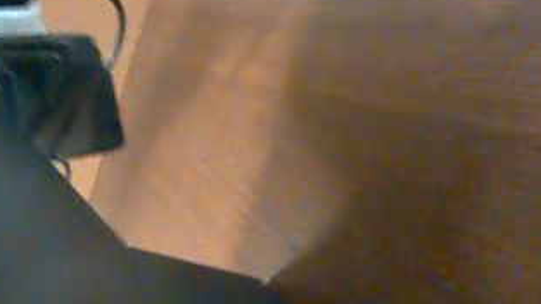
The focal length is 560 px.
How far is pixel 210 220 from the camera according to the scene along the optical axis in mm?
407

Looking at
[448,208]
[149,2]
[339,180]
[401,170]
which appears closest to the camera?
[448,208]

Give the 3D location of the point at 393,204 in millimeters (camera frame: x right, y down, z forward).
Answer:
(49, 21, 239)

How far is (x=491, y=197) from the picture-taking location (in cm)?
19.7

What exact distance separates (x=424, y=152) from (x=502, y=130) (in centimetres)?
3.6

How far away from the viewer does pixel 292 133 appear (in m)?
0.330

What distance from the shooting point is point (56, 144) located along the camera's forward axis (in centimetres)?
26.3

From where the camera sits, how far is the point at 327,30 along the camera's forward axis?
1.071 ft

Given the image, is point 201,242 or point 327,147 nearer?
point 327,147

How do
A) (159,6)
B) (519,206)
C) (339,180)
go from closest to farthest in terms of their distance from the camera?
(519,206) < (339,180) < (159,6)

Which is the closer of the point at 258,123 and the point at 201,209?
the point at 258,123

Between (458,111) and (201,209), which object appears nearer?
(458,111)

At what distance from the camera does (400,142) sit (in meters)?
0.246

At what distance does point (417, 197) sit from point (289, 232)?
0.093 metres

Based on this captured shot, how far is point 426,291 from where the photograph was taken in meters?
0.211

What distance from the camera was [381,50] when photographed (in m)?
0.274

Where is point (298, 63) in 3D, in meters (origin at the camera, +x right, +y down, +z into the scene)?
(0.016, -0.055, 0.349)

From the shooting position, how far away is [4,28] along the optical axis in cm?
28.1

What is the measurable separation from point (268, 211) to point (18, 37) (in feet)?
0.549

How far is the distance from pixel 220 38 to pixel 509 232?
0.350 m

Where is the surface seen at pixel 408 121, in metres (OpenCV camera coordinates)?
(0.056, -0.013, 0.243)

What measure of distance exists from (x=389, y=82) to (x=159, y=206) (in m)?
0.313
